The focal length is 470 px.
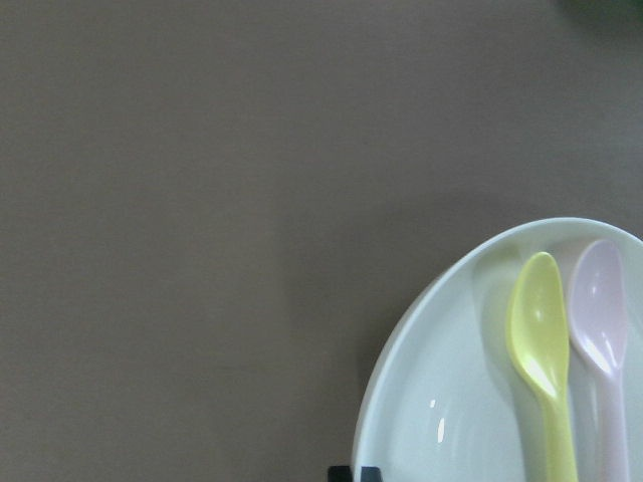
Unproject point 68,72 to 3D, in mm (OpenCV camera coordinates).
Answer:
(-90, -61, 166)

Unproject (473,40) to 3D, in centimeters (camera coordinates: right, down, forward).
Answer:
(6.7, -8.9, 20.4)

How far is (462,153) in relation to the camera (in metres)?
0.204

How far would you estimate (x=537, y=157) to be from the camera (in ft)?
0.700

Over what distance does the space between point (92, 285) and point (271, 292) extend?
6.5cm

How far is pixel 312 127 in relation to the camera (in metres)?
0.188

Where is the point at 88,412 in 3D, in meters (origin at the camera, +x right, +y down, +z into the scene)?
(-0.085, 0.062, 0.170)

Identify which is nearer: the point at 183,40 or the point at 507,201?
the point at 183,40

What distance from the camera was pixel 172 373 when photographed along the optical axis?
0.177 meters

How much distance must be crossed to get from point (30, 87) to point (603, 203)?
0.811ft

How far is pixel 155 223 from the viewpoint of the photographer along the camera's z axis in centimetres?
17.4

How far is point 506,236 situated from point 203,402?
0.133 m

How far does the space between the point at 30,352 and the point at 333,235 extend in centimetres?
11.9

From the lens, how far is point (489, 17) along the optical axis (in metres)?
0.205

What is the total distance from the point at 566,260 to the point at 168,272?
0.508 ft

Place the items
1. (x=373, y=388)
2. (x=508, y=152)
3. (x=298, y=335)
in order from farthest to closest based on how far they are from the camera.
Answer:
1. (x=508, y=152)
2. (x=298, y=335)
3. (x=373, y=388)

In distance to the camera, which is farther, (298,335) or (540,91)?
(540,91)

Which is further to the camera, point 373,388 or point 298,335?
point 298,335

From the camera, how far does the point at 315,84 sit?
0.188 m

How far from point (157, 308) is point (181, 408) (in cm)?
3.9

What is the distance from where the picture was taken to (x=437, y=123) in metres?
0.201

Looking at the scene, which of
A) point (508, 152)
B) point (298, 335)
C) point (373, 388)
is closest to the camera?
point (373, 388)

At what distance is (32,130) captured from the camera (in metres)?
0.164
